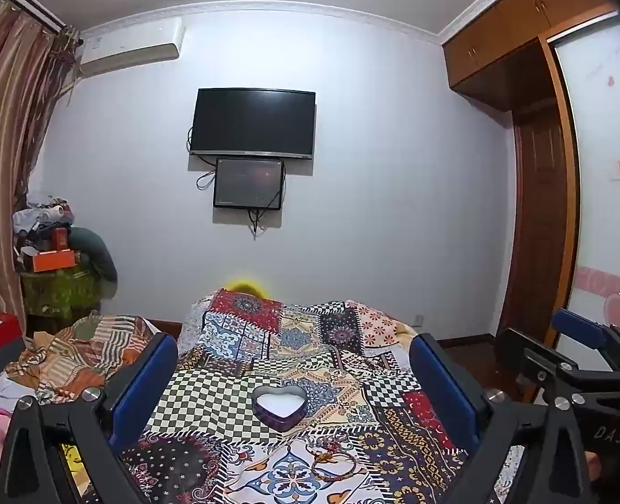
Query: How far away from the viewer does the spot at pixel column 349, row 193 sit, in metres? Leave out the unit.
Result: 1.70
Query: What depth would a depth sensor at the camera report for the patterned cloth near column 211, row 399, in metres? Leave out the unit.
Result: 0.43
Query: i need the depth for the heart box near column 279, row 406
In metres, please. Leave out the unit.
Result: 0.43
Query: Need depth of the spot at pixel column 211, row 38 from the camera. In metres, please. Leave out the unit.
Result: 1.41
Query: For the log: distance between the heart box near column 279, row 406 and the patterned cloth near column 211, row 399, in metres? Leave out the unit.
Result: 0.13
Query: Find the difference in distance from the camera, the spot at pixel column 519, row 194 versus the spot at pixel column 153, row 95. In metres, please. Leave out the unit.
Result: 0.35
